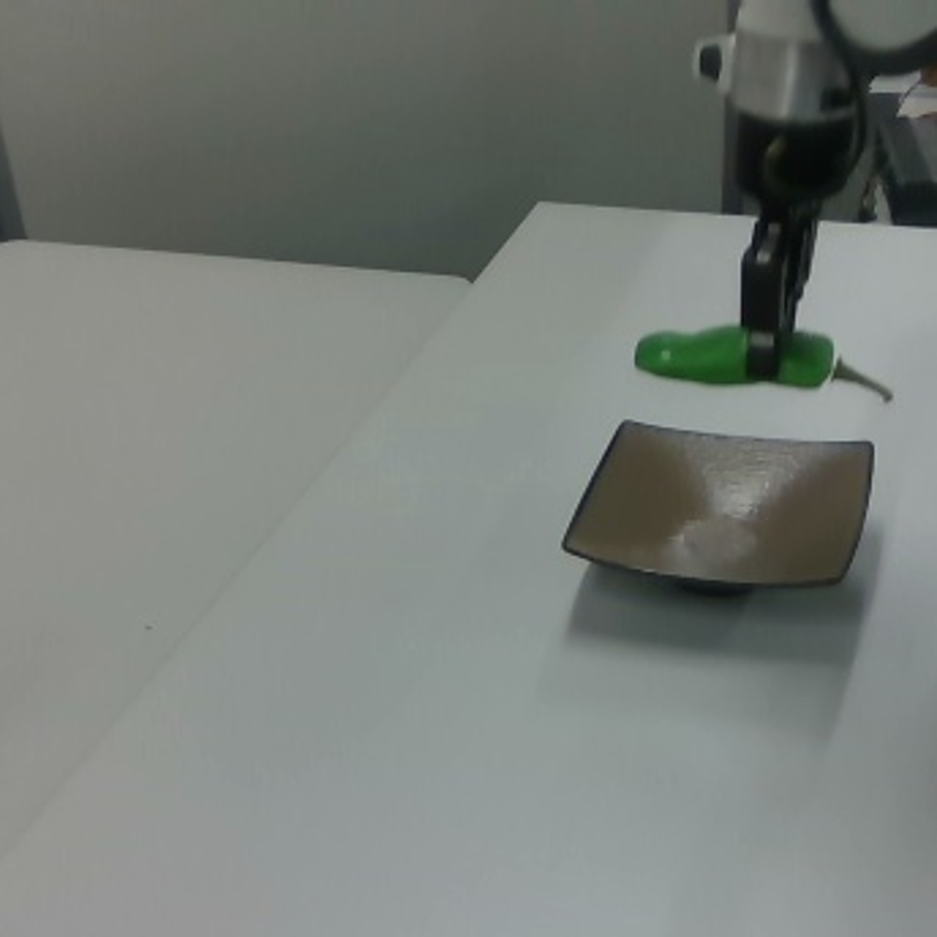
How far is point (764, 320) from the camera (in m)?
1.128
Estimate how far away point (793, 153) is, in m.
1.077
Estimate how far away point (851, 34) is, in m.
0.930
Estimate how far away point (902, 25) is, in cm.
91.2
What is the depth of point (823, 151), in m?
1.078
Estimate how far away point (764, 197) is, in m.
1.099
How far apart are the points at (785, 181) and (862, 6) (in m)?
0.178
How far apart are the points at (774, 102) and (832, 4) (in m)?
0.129
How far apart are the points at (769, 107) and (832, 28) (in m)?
0.121
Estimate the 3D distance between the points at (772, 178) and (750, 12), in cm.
10.4
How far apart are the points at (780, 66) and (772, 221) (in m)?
0.102
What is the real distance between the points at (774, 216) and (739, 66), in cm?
9.8
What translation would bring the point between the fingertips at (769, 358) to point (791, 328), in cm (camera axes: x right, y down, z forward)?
1.6, -2.2, 0.4
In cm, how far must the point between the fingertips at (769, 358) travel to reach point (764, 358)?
3.4
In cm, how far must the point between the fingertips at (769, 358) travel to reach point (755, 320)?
7.0
